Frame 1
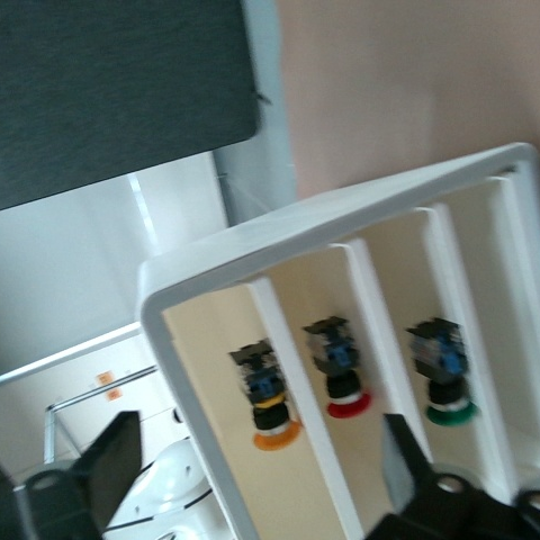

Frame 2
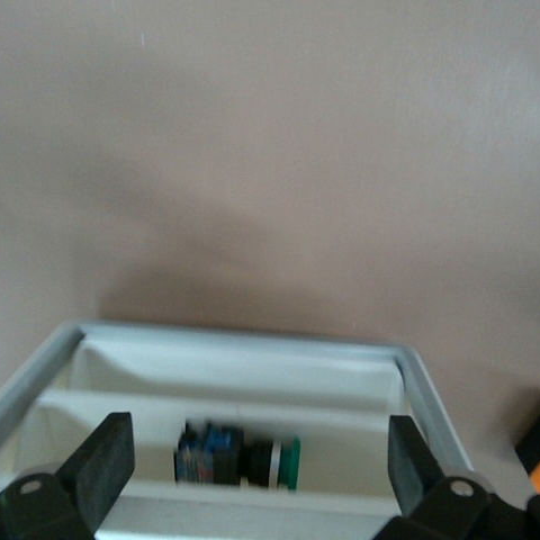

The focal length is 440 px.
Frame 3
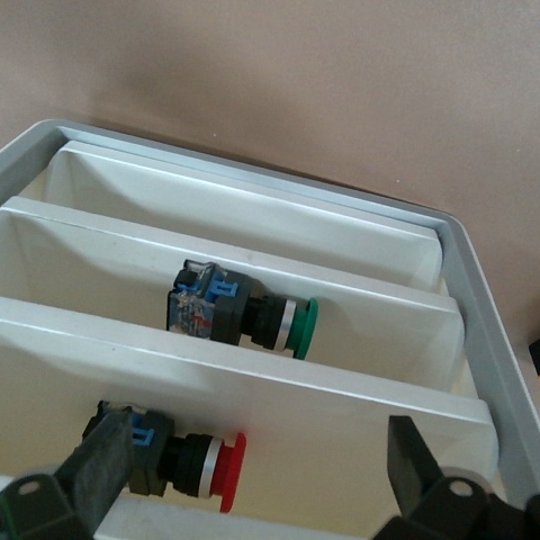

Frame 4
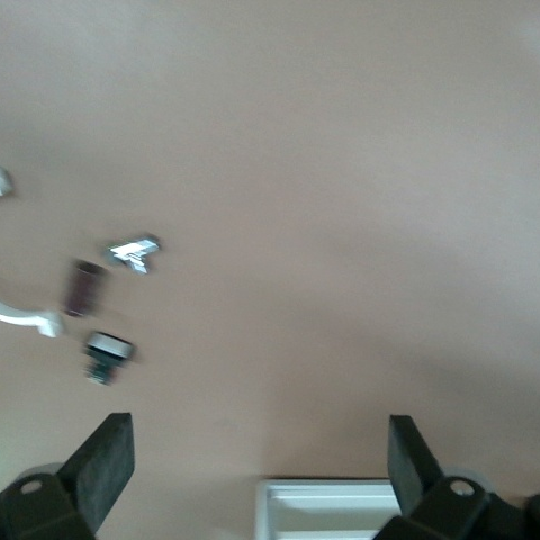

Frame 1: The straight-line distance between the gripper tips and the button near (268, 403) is 16.1 centimeters.
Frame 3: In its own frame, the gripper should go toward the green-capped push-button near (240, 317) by 1.5 centimeters to the left and 3.4 centimeters up.
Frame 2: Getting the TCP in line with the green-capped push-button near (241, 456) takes 1.9 centimeters to the left and 6.1 centimeters down.
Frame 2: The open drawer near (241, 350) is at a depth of 34.4 centimeters.
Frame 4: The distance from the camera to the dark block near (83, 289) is 50.3 centimeters.
